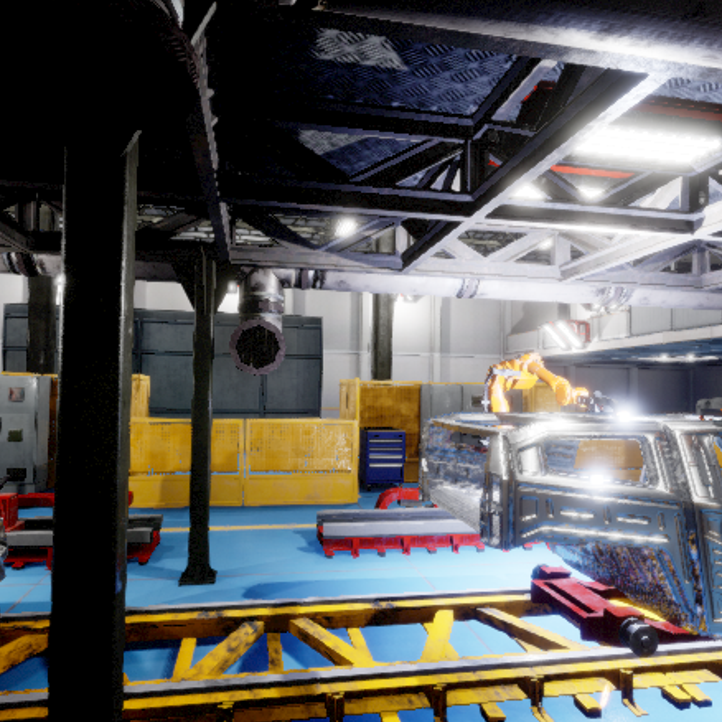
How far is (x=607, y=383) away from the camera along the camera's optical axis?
31089 millimetres

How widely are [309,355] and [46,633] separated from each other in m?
14.4

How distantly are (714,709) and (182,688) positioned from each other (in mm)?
3392

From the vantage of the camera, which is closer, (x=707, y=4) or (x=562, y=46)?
(x=707, y=4)

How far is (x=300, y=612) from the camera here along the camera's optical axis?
4.22 m

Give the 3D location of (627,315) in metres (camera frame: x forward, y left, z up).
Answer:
(20.05, -9.93, 1.66)

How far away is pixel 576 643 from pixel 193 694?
2747 mm

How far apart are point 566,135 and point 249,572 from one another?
5091 mm

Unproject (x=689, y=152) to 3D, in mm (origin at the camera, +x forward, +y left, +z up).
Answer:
(4045, -2443, 1546)

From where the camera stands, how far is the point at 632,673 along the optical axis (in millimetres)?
3480

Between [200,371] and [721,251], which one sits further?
[721,251]

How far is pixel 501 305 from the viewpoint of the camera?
98.0 feet

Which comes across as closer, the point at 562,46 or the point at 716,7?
the point at 716,7

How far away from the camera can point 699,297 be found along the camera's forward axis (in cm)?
714

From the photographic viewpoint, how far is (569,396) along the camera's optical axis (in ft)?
18.6

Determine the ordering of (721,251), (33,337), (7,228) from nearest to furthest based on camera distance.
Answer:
(7,228), (721,251), (33,337)

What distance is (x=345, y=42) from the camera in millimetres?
3350

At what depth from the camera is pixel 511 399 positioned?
11.5m

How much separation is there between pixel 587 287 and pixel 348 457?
4883 mm

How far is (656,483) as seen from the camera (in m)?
3.43

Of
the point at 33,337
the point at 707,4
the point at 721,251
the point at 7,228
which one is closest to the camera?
the point at 707,4

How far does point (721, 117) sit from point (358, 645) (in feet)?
15.1

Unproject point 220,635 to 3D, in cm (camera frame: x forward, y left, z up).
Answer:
(408, 112, -217)
